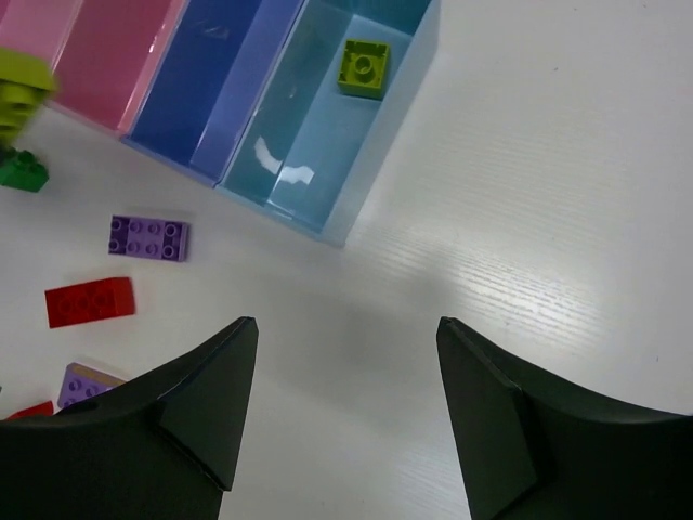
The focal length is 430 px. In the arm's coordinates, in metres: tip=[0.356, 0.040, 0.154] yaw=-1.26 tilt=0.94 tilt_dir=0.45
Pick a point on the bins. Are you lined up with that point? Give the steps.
Bins: at (314, 141)
Going straight down, the gripper lands at: (391, 309)
Offset right in the picture ≈ -0.056 m
Offset up in the picture ≈ 0.127 m
Picture right, in the arm's axes = (cos(yaw), sin(yaw)) = (cos(-1.26), sin(-1.26)) = (0.306, -0.952)
Picture up, in the arm's axes = (-sin(yaw), cos(yaw)) = (0.952, 0.306)
Move = offset right × picture right + offset up × picture up = -0.056 × (0.306, -0.952) + 0.127 × (0.952, 0.306) = (0.104, 0.092) m
New position = tip + move = (0.356, 0.040) + (0.104, 0.092) = (0.460, 0.132) m
Distance to move = √(0.104² + 0.092²) = 0.139 m
Lined up (within 0.02 m)? 0.139 ≥ 0.02, so no
